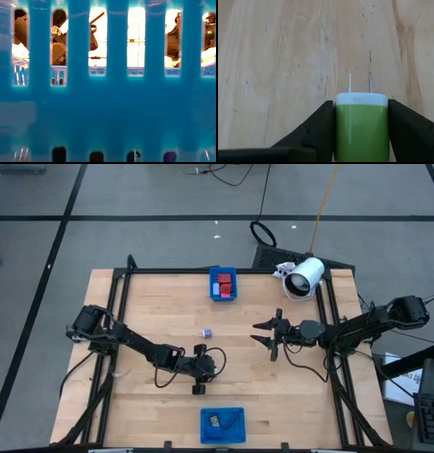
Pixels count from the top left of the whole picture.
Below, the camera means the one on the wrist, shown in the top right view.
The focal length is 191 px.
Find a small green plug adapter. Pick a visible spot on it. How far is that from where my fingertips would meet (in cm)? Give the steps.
Where the fingertips would meet: at (359, 106), depth ≈ 11.0 cm
Small green plug adapter: at (362, 129), depth ≈ 9.1 cm
Ahead = object depth - fingertip depth = 9.1 - 11.0 = -1.9 cm
Right of the fingertips ≈ 0.0 cm
Down from the fingertips ≈ 0.8 cm
Distance = √(ahead² + right² + down²) = √((-1.9)² + 0.0² + 0.8²) = 2.1 cm
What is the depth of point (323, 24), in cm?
15.3
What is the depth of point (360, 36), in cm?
14.7
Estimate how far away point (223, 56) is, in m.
0.14
